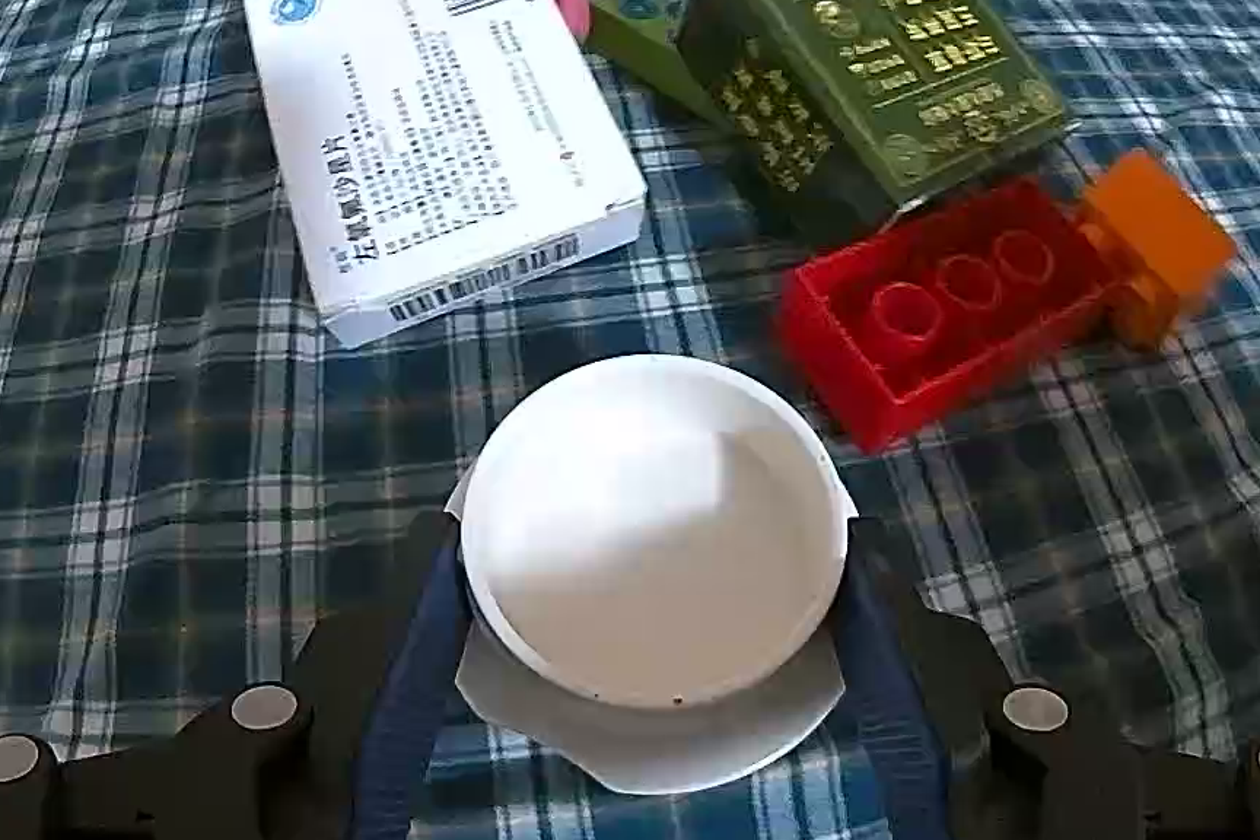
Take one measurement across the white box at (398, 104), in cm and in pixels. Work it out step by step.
True size ≈ 6.3 cm
Edges: (278, 151), (573, 38)
Apparent size = √((573 - 278)² + (151 - 38)²) = 316 px
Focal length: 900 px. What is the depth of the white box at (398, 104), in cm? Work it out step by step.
Distance = focal length · true size / apparent size = 900 · 6.3 / 316 = 17.9 cm
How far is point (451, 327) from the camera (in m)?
0.173
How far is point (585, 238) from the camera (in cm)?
16.7
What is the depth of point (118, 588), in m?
0.133
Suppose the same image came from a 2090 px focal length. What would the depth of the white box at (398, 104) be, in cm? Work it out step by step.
Distance = focal length · true size / apparent size = 2090 · 6.3 / 316 = 41.7 cm
